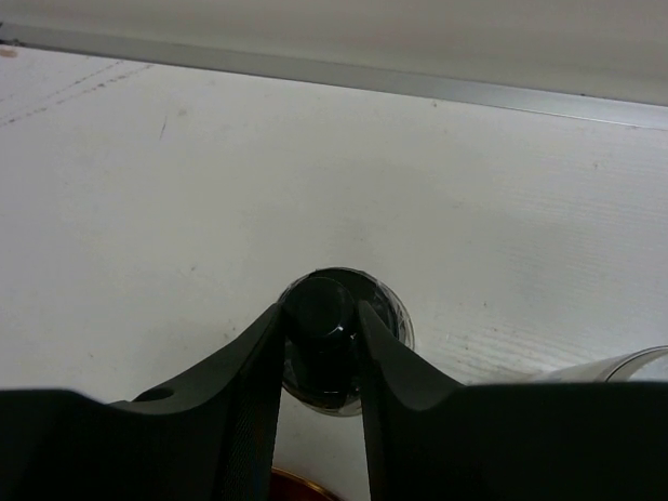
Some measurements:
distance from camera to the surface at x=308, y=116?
About 33.9 cm
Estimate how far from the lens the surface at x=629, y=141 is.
About 27.8 cm
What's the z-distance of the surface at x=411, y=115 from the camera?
About 31.9 cm
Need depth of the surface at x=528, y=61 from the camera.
About 30.3 cm
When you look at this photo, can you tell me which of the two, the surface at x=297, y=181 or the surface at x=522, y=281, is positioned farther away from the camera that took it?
The surface at x=297, y=181
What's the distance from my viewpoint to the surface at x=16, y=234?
About 36.7 cm
